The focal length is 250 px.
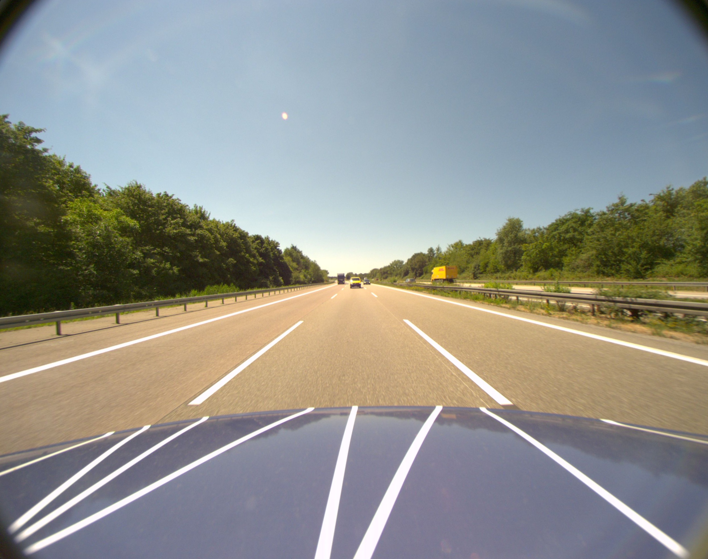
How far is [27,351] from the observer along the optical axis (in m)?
6.67

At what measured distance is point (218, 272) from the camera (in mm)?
34983

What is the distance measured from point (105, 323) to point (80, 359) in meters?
7.22

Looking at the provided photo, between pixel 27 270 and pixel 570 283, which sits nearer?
pixel 27 270

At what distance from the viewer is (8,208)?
13.6 m

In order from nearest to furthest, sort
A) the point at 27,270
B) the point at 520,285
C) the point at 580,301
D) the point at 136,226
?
the point at 580,301
the point at 27,270
the point at 136,226
the point at 520,285

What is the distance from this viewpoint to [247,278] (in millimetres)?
43411

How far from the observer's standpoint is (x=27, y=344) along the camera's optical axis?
744cm

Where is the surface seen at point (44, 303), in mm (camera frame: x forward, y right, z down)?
(13983, -17510, 1169)

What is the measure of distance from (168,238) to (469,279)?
55473mm

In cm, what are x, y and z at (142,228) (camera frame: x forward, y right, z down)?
(2328, -1991, -499)

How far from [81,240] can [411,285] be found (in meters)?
32.5

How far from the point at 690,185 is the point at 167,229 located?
188 ft

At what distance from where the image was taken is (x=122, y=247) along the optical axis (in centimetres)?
1835

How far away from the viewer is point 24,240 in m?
13.1

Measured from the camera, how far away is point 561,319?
8707 millimetres

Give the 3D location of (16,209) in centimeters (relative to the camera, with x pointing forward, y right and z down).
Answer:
(1372, -1870, -403)

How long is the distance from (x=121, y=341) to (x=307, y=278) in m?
70.3

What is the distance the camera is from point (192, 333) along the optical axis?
27.6 feet

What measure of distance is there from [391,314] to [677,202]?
39.7 metres

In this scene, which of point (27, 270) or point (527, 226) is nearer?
point (27, 270)

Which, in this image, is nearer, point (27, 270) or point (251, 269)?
point (27, 270)

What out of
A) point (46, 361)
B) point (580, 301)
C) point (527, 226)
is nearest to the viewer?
point (46, 361)
